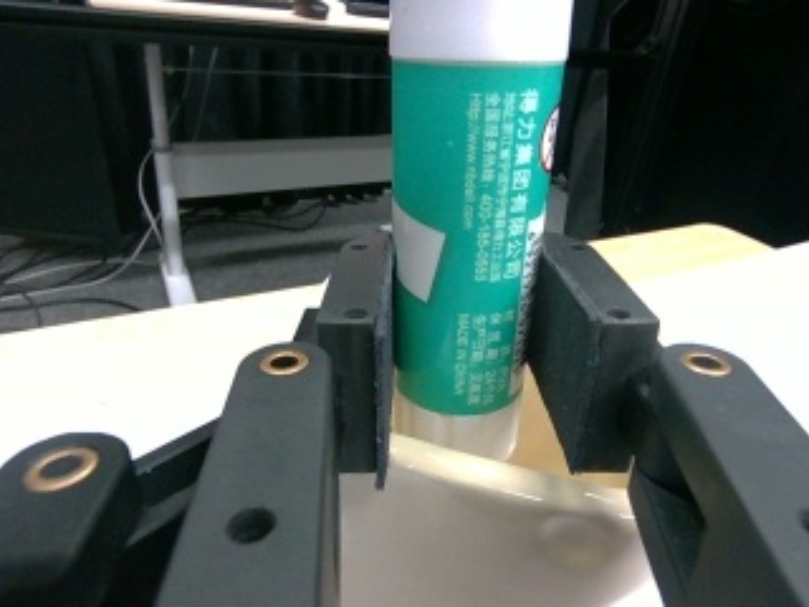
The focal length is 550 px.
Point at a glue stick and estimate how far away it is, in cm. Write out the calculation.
Location: (468, 254)
Endpoints: (393, 230), (542, 230)
Size in the image = 542 − 393 = 149 px
Actual size ≈ 2.6 cm
Depth = focal length × actual size ÷ size in the image = 550 × 2.6 ÷ 149 = 9.6 cm
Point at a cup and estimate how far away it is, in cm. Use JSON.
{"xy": [494, 532], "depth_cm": 7.7}
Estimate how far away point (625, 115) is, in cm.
136.4
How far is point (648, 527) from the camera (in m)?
0.072
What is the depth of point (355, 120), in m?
1.979
